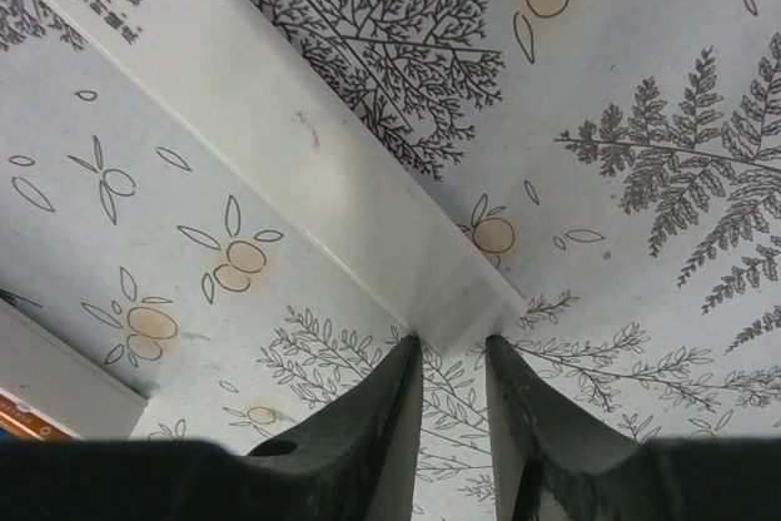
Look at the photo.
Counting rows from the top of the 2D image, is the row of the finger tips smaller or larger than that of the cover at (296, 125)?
Larger.

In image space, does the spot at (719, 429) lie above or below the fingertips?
Below.

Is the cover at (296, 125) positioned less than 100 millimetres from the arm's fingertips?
Yes.

